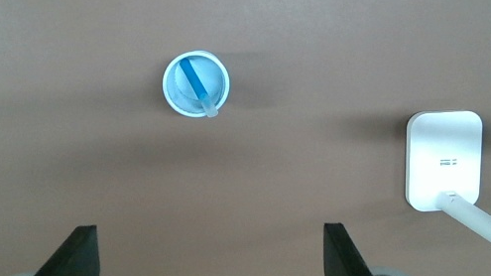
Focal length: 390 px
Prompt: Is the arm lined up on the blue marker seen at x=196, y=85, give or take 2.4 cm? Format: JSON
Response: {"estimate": false}

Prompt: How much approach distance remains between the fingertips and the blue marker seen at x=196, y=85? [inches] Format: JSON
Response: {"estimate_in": 15.5}

